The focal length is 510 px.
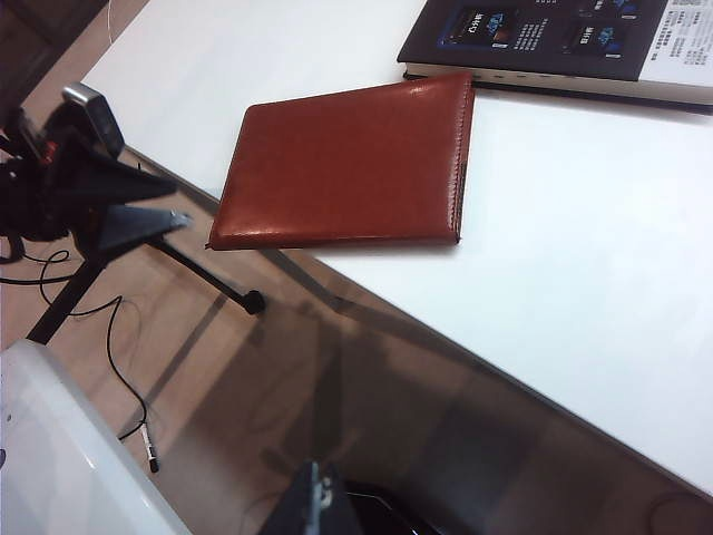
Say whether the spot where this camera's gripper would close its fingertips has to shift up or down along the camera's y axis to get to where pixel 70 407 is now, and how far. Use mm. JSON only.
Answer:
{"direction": "down", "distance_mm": 94}

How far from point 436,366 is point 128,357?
906mm

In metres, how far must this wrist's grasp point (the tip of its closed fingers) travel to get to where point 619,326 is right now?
0.269

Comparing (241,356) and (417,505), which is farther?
(241,356)

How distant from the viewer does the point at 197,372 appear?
4.404ft

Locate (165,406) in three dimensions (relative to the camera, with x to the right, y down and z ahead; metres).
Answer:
(-0.520, 0.369, 1.339)

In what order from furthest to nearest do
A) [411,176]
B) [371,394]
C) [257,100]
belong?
[371,394] → [257,100] → [411,176]

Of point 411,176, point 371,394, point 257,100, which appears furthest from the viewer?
point 371,394

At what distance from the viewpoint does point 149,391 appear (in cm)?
137.9

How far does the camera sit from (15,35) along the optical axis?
2230mm

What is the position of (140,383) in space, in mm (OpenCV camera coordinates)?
(-611, 325, 1402)

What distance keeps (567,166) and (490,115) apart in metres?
0.080

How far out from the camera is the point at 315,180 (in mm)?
423

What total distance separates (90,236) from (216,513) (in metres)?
0.954

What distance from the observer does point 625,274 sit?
12.59 inches

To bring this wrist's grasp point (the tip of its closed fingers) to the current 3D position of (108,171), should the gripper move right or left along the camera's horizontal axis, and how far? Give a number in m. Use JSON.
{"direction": "left", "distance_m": 0.185}

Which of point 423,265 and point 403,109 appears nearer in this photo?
point 423,265

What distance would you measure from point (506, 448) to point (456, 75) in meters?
0.796

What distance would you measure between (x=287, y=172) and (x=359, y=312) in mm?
809

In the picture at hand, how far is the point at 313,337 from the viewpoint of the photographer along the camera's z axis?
124.7 centimetres

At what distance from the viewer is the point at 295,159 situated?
1.450ft

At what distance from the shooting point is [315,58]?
52.3 cm

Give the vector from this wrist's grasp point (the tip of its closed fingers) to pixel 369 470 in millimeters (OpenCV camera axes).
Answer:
(22, 395, 975)

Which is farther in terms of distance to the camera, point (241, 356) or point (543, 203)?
point (241, 356)

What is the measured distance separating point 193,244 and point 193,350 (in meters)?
0.342

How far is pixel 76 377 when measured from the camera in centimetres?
150.9

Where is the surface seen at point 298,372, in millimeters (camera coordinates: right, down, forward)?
(-157, 259, 1226)
